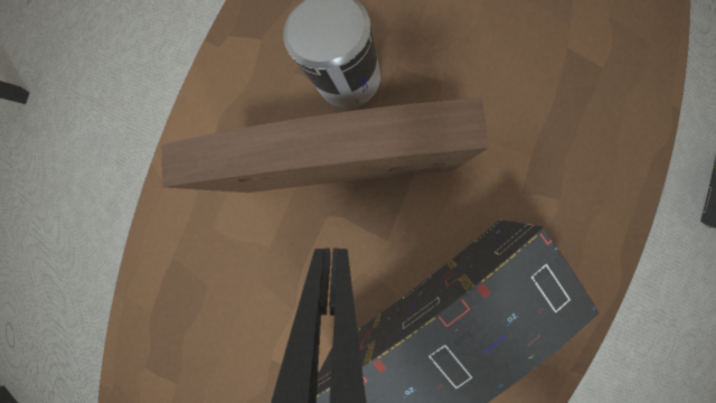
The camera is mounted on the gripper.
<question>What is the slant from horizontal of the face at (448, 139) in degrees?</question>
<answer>approximately 0°</answer>
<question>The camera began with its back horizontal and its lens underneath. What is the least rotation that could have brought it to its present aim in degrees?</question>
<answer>approximately 7°</answer>
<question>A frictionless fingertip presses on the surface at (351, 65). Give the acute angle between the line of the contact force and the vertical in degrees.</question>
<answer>approximately 89°</answer>
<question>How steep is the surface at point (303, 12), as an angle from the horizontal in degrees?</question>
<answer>approximately 1°</answer>
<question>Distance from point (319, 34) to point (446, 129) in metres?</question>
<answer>approximately 0.119 m</answer>
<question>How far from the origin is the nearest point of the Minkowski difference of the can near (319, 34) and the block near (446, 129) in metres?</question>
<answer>approximately 0.043 m</answer>
